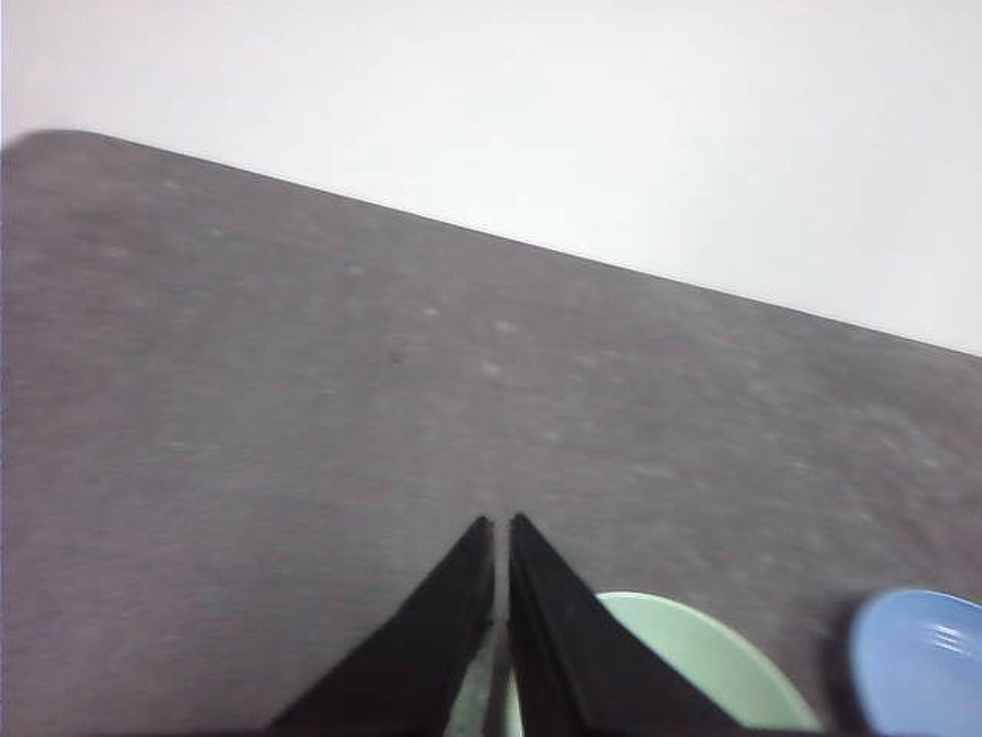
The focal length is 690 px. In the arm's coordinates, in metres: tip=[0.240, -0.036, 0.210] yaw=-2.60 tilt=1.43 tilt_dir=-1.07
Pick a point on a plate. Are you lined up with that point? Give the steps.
Plate: pixel (915, 637)
Where the gripper would land, going straight down: below the image
Gap right in the image ~ 0.315 m
Gap up in the image ~ 0.203 m
Image right, in the arm's axes = (cos(yaw), sin(yaw)) = (cos(-2.60), sin(-2.60)) = (-0.857, -0.516)
Image up, in the arm's axes = (-sin(yaw), cos(yaw)) = (0.516, -0.857)
Move = gap right * image right + gap up * image up = 0.315 * (-0.857, -0.516) + 0.203 * (0.516, -0.857) = (-0.165, -0.337) m
Goal = tip + move = (0.240, -0.036) + (-0.165, -0.337) = (0.075, -0.373) m
Distance to move = sqrt((-0.165)**2 + (-0.337)**2) = 0.375 m
Lined up (within 0.02 m)? 0.375 >= 0.02, so no
